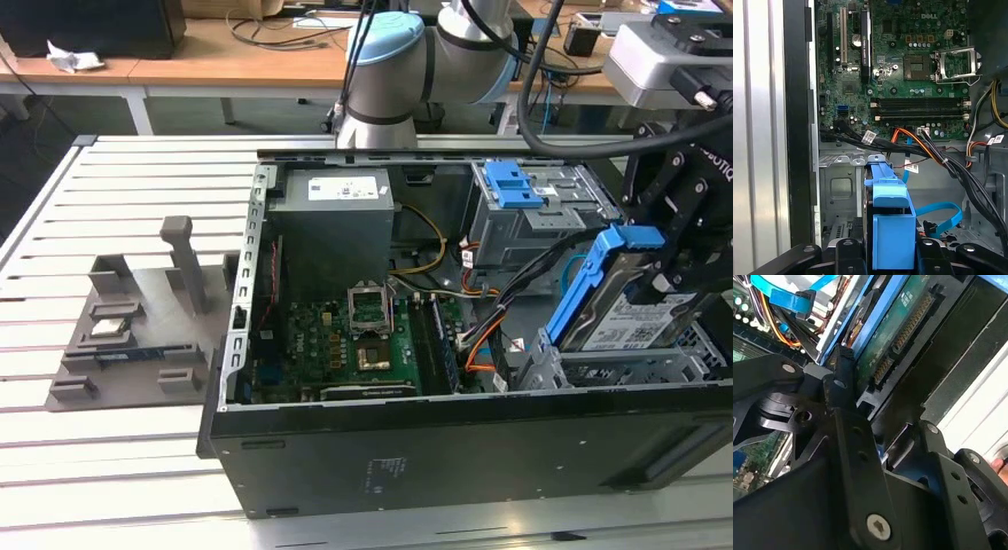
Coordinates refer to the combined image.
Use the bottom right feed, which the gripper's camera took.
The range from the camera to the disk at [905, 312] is 12 centimetres.
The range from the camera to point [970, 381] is 21 centimetres.
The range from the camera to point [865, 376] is 13 centimetres.
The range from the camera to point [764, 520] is 6 centimetres.
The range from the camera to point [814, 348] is 29 centimetres.
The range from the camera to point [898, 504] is 8 centimetres.
